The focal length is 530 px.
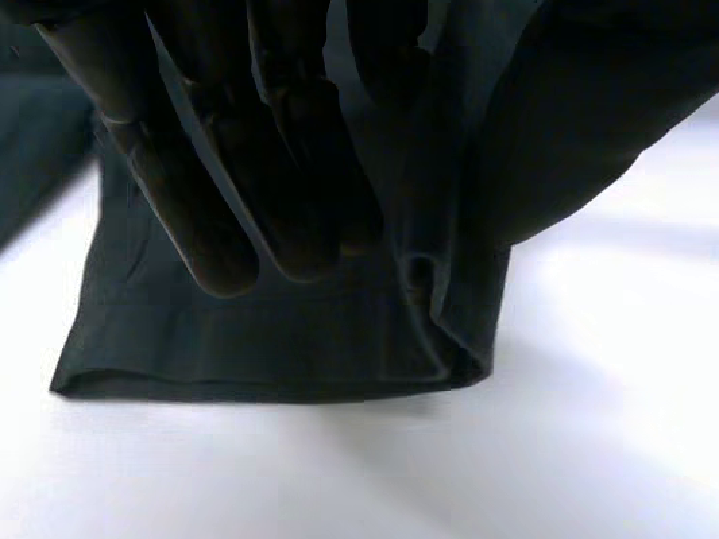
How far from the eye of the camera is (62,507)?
29.4cm

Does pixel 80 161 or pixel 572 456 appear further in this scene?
pixel 80 161

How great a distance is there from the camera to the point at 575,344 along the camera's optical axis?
278 mm

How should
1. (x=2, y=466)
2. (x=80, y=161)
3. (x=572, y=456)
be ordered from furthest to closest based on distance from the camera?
(x=80, y=161) → (x=2, y=466) → (x=572, y=456)

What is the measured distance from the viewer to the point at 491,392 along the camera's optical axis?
277 mm

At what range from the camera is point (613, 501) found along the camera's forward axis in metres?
0.24

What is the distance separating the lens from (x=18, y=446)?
1.033 ft

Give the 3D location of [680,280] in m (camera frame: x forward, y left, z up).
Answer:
(0.281, -0.173, -0.006)

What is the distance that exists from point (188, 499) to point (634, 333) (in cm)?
25.5

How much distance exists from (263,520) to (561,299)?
199 millimetres

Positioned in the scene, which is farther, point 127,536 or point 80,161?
point 80,161

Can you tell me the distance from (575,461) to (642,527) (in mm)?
39

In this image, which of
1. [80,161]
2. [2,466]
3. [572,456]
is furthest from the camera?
[80,161]

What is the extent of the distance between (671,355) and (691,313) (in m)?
0.03

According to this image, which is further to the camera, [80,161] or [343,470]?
[80,161]

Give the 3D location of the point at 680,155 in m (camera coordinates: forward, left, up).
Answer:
(0.308, -0.188, 0.067)

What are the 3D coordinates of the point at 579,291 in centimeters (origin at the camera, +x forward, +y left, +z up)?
(28.9, -12.1, -1.2)

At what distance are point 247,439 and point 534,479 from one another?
153 mm

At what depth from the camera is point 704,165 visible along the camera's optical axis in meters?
0.30

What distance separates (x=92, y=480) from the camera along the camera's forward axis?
0.979 ft

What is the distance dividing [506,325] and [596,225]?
0.08 meters

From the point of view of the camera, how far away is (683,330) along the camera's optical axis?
0.885 ft

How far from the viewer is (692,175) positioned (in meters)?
0.30
